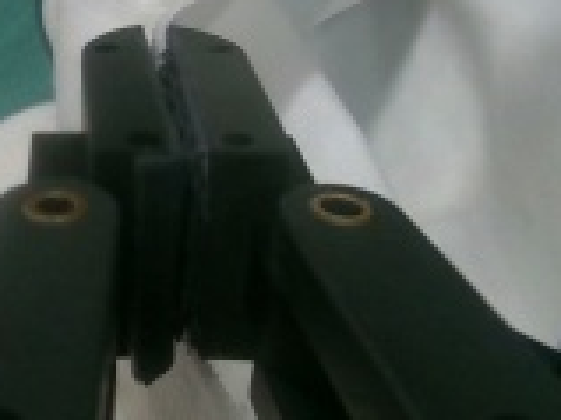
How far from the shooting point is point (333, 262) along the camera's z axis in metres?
0.08

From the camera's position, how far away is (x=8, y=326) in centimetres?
6.1

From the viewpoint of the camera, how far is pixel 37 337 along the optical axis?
61 millimetres

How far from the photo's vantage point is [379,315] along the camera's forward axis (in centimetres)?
6.9

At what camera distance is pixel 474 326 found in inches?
2.75

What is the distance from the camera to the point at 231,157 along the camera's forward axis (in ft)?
0.29

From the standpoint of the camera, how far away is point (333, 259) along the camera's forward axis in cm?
7.6

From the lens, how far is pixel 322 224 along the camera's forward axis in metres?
0.08

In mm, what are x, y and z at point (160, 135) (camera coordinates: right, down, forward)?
(-15, -9, 92)

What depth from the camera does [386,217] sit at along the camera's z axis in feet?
0.28
